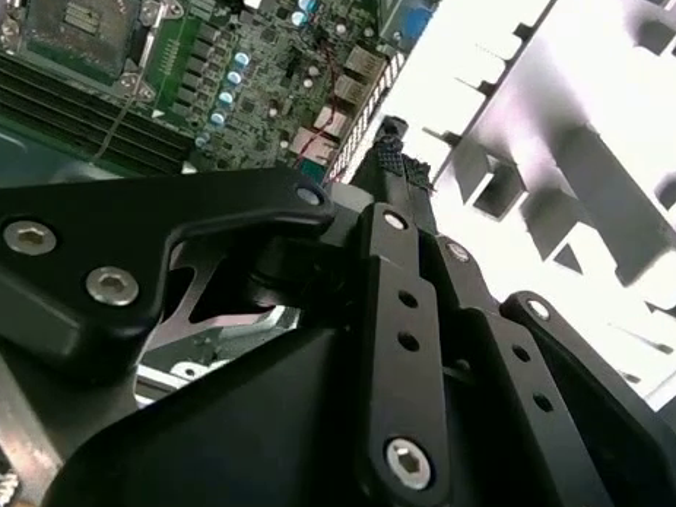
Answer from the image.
### Relative to the camera, is the point at (535, 341) farther off than the point at (152, 300)?
Yes.

### Relative to the camera, is the point at (111, 238) farther off than the point at (364, 70)?
No.

### Relative to the camera, is the point at (361, 393) farther off than the point at (298, 269)?
No.

### how far is it the point at (298, 269) to the point at (361, 393)
~4.1cm.

### Please verify whether the lens is less than 10cm from the point at (24, 462).
Yes.

### What is the Euclidean distance between the point at (152, 300) and the point at (535, 341)?
~7.2cm.

